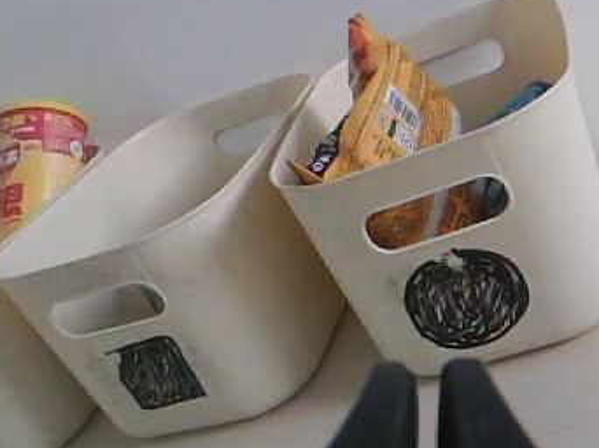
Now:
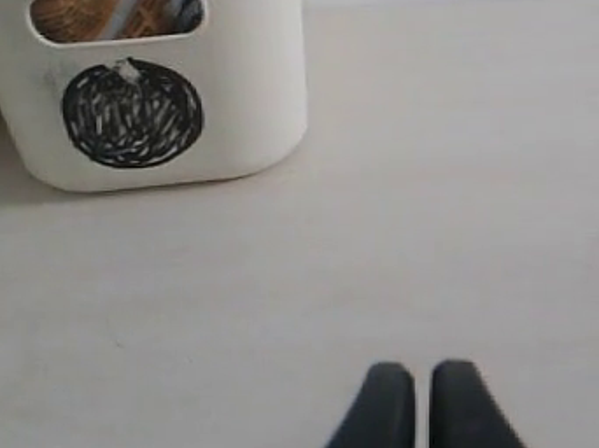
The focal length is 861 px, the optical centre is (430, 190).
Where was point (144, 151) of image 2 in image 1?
[481, 329]
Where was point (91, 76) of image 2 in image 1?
[424, 271]
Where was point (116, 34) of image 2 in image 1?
[437, 228]
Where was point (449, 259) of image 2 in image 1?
out of view
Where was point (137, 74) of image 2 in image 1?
[462, 262]
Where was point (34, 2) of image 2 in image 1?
[367, 220]
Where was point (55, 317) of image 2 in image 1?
out of view
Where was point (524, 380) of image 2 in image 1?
out of view
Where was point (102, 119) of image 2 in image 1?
[440, 308]
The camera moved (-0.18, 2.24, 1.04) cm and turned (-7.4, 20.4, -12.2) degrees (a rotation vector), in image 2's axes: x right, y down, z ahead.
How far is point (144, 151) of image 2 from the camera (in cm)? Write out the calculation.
In image 1: (481, 329)
Lens distortion: small
Corrected for the turn = (481, 329) rotated by (7.4, -20.4, 12.2) degrees = (150, 194)
Disparity in y = 194 - 151 = 43 px
Pixels from centre = 194 - 190 = 4 px
Depth = (focal length * move down - pixels from centre * move ahead) / disparity = (861 * 2.24 - 4 * 1.04) / 43 = (1928.64 - 4.16) / 43 = 1924.48 / 43 = 44.8 cm
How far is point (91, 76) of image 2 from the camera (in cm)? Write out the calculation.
In image 1: (424, 271)
Lens distortion: small
Corrected for the turn = (424, 271) rotated by (7.4, -20.4, 12.2) degrees = (99, 123)
Disparity in y = 123 - 76 = 47 px
Pixels from centre = 123 - 190 = -67 px
Depth = (focal length * move down - pixels from centre * move ahead) / disparity = (861 * 2.24 - (-67) * 1.04) / 47 = (1928.64 - (-69.68)) / 47 = 1998.32 / 47 = 42.5 cm
